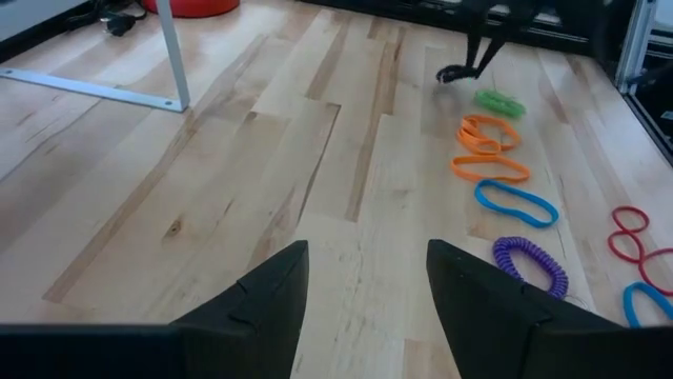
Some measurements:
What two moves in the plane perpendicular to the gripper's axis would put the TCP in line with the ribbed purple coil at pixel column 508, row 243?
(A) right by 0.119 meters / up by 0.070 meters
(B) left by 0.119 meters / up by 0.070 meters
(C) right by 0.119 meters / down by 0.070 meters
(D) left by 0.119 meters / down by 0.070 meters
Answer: C
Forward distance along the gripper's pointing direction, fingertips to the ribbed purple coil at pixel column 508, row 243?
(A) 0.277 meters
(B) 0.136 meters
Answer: B
